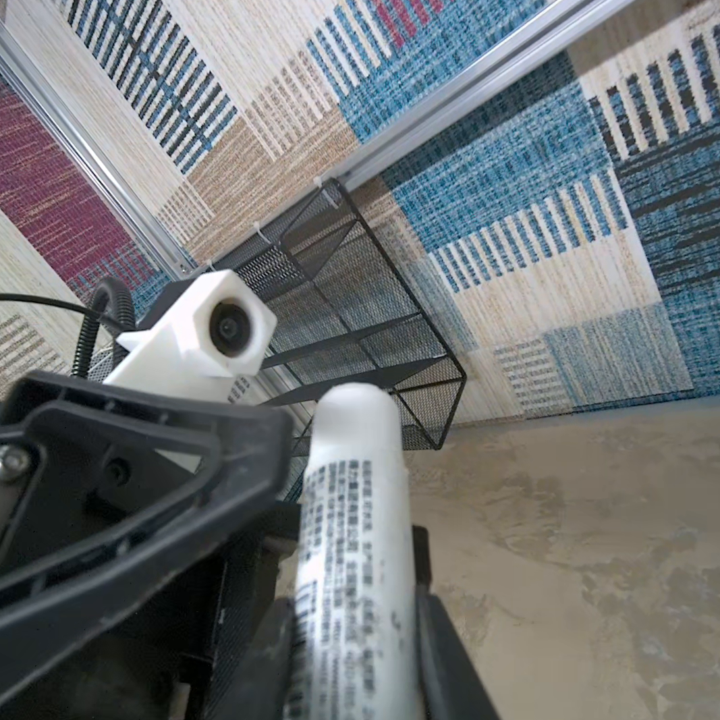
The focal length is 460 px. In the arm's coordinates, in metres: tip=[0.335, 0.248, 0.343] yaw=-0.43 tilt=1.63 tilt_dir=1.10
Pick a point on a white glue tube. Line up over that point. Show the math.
White glue tube: pixel (355, 710)
Going straight down, the gripper lands at: (349, 629)
Gap right in the picture ≈ 0.009 m
Gap up in the picture ≈ -0.024 m
Picture right, in the arm's axes = (cos(yaw), sin(yaw)) = (cos(-0.43), sin(-0.43)) = (0.909, -0.417)
Picture up, in the arm's axes = (-sin(yaw), cos(yaw)) = (0.417, 0.909)
Move = gap right · picture right + gap up · picture up = 0.009 · (0.909, -0.417) + (-0.024) · (0.417, 0.909) = (-0.002, -0.026) m
New position = tip + move = (0.335, 0.248) + (-0.002, -0.026) = (0.333, 0.222) m
Length of the move = √((-0.002)² + (-0.026)²) = 0.026 m
Lined up before the move (within 0.02 m)? 0.026 ≥ 0.02, so no
